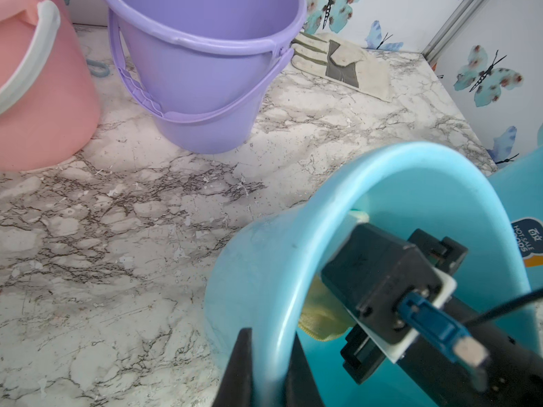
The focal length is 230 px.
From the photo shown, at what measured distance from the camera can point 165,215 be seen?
0.293 metres

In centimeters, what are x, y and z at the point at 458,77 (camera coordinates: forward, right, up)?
(64.6, 49.7, 31.6)

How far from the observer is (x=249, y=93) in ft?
0.755

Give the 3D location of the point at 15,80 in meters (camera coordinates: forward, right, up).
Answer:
(0.162, -0.187, 0.084)

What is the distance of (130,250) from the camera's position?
0.265 metres

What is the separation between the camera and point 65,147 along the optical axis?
10.42 inches

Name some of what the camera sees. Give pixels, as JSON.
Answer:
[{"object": "blue bucket", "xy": [286, 254]}]

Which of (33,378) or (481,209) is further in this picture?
(33,378)

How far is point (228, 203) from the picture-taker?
324mm

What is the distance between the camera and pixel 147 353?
0.232m

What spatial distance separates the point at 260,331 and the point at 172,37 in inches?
8.06

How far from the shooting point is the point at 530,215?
28.8cm

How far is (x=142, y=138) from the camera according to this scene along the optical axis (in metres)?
0.327

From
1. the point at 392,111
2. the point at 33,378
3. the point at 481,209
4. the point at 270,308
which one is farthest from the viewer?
the point at 392,111

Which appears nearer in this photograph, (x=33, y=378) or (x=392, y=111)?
(x=33, y=378)

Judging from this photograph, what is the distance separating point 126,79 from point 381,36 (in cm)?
63.8

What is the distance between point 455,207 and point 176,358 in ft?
0.898

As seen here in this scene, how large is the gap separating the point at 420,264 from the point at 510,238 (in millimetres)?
93
